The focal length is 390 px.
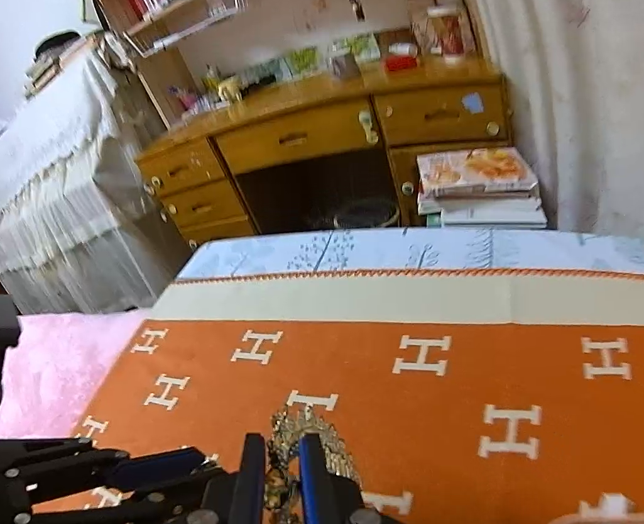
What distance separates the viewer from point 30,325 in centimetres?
95.4

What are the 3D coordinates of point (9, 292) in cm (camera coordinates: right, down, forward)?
(-199.5, 7.9, 188.1)

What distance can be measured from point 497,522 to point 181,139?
1.278 m

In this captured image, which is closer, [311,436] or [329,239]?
[311,436]

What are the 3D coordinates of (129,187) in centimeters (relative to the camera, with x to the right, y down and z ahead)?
(-71.6, -31.3, 132.1)

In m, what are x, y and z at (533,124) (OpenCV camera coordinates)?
(0.468, -0.327, 0.725)

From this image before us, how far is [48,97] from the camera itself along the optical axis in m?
1.246

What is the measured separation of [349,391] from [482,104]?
2.773ft

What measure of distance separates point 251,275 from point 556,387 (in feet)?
1.267

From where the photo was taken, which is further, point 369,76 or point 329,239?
point 369,76

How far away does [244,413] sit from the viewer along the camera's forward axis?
33.2cm

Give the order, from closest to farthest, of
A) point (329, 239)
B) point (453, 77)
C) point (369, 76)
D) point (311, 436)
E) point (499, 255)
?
1. point (311, 436)
2. point (499, 255)
3. point (329, 239)
4. point (453, 77)
5. point (369, 76)

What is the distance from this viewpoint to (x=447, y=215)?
0.763m

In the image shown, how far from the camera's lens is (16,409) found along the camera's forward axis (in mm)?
656

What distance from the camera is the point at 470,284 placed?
0.377 meters

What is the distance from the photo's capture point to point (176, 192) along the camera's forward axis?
4.218ft

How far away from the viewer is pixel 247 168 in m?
1.164

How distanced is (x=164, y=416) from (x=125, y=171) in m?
1.228

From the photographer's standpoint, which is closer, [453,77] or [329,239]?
[329,239]

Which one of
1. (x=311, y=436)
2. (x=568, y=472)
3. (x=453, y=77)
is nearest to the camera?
(x=311, y=436)

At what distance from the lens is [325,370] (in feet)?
1.135

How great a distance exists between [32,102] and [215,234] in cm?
113.6

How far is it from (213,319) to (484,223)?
0.544 m
